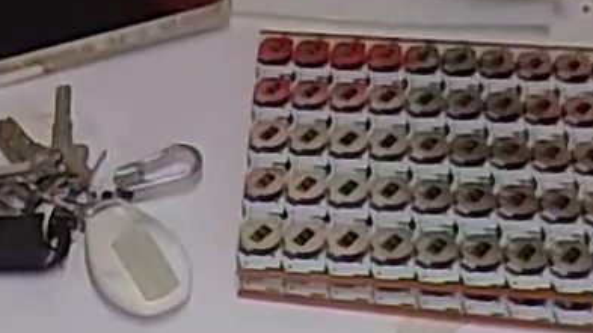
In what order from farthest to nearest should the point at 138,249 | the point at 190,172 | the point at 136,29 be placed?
the point at 136,29
the point at 190,172
the point at 138,249

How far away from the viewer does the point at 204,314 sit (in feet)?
1.293

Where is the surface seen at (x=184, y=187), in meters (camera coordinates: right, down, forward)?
(-0.050, 0.009, 0.432)

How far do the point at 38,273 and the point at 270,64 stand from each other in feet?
0.517

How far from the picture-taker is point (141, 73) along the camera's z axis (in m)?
0.509

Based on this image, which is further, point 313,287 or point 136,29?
point 136,29

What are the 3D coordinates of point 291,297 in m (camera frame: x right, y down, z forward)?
(-0.002, 0.054, 0.400)

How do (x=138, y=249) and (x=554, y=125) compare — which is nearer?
(x=138, y=249)

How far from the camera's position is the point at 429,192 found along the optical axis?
0.427m

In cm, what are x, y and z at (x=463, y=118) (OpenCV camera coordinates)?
(7.6, -2.2, 45.8)

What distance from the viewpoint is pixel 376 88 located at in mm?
469

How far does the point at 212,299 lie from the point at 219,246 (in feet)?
0.078

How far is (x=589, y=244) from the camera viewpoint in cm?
41.4

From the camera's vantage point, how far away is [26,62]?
18.75 inches

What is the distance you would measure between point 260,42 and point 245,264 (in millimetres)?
139

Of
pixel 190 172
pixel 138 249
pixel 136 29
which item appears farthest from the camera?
pixel 136 29

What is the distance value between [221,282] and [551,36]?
22.6 centimetres

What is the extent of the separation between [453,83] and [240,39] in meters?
0.111

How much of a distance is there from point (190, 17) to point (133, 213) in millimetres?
126

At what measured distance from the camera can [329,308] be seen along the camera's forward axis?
0.399m

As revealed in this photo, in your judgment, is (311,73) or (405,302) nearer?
(405,302)

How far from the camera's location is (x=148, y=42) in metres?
0.498

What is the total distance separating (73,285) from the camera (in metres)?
0.395
